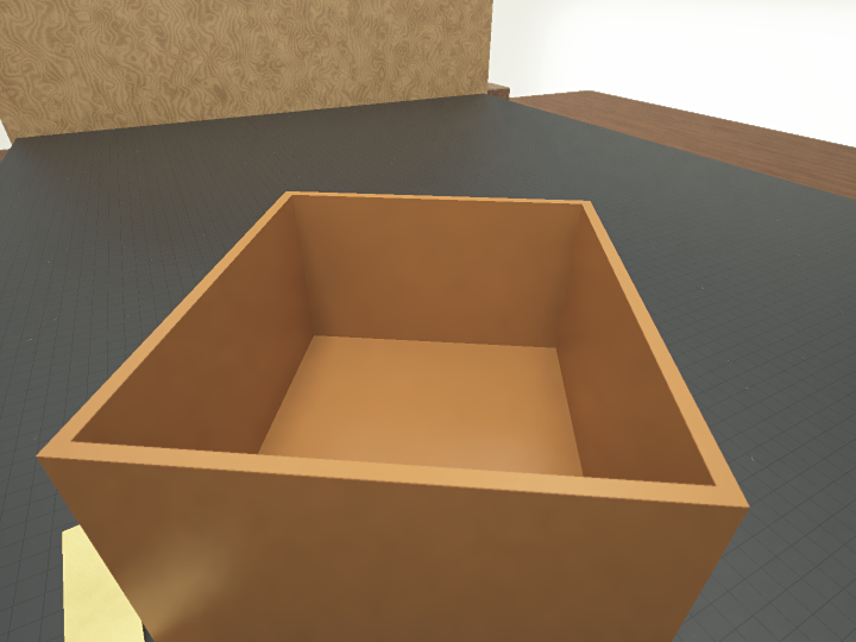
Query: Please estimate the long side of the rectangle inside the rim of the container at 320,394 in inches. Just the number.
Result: 9.2
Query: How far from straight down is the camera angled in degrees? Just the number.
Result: 56
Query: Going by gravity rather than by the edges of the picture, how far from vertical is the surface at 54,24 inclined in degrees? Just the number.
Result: 0
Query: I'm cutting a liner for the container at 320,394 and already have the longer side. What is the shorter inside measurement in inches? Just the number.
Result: 8.0
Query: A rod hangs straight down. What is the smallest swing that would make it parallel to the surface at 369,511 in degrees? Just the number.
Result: 0
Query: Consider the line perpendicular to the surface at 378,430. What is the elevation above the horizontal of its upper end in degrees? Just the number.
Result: 90
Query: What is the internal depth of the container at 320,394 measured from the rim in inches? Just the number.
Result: 4.8
